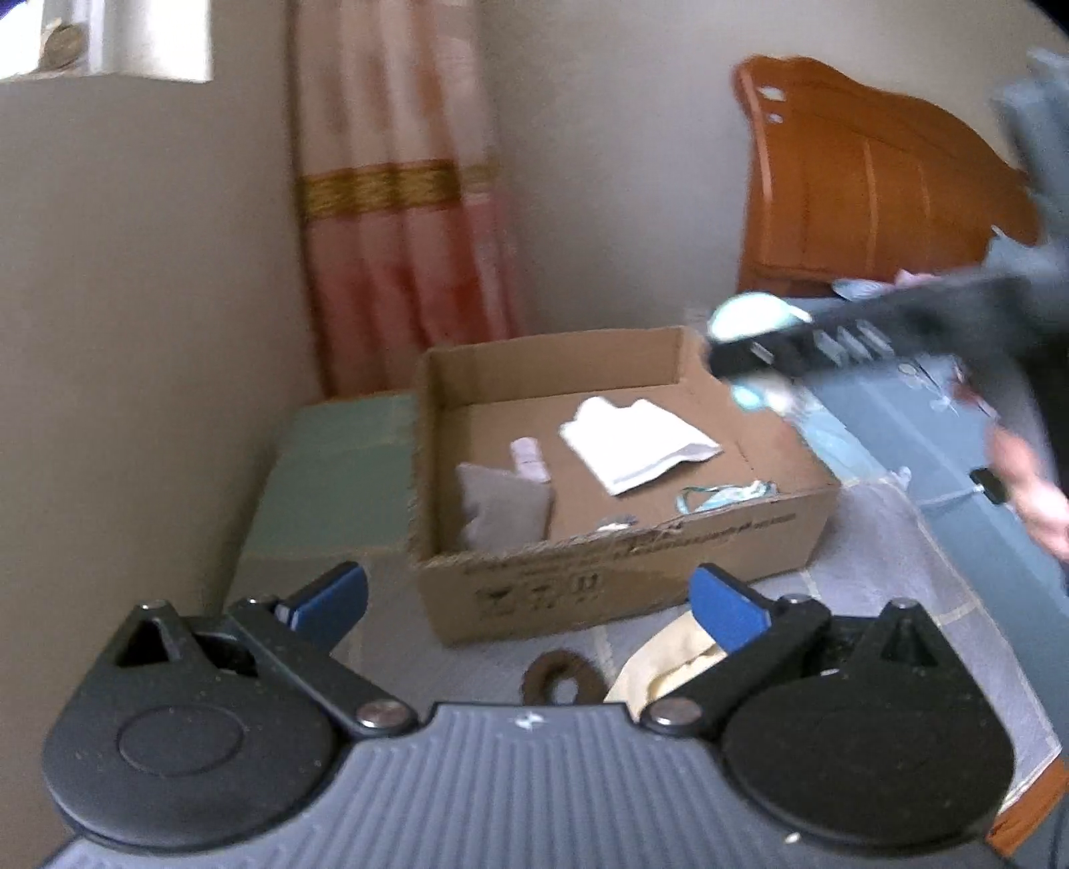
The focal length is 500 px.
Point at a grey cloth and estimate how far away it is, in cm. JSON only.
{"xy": [502, 509], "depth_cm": 31.7}
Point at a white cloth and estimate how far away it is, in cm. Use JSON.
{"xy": [634, 444], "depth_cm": 37.3}
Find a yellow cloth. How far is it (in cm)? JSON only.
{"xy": [668, 660], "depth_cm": 23.8}
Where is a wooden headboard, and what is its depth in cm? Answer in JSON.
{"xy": [862, 195], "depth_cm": 93.5}
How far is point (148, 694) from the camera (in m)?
0.050
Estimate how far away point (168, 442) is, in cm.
27.9
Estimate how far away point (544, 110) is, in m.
0.907
